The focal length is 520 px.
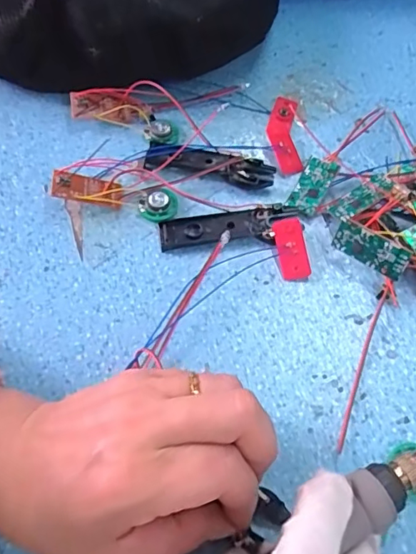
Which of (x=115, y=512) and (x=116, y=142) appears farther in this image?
(x=116, y=142)

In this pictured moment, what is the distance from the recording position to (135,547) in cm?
22.7

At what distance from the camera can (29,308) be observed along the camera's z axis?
312mm

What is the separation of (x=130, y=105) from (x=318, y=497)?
11.56 inches

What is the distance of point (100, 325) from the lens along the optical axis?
1.014 ft

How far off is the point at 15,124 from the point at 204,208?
0.522ft

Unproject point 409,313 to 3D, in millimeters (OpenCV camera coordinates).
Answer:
(123, 22, 314)

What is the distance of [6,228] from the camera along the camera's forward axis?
0.339 m

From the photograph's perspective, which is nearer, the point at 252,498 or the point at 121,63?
the point at 252,498

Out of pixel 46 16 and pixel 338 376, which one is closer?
pixel 338 376

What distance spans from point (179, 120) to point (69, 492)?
10.79 inches

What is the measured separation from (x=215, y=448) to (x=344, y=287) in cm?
14.6

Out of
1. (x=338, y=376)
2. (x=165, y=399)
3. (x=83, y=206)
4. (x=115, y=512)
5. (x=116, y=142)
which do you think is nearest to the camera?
(x=115, y=512)

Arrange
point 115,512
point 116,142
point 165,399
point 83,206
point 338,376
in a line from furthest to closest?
point 116,142 > point 83,206 > point 338,376 > point 165,399 > point 115,512

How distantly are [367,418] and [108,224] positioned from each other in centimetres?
19.7

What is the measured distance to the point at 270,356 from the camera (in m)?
0.301

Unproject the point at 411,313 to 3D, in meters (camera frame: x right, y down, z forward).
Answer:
(0.124, 0.022, 0.314)

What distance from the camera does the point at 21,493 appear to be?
0.222 metres

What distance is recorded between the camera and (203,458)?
0.214 metres

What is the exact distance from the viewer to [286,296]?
0.319 metres

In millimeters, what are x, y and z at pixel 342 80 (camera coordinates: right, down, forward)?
(115, -168, 418)

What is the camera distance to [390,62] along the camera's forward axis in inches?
16.94

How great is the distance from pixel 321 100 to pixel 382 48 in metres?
0.097
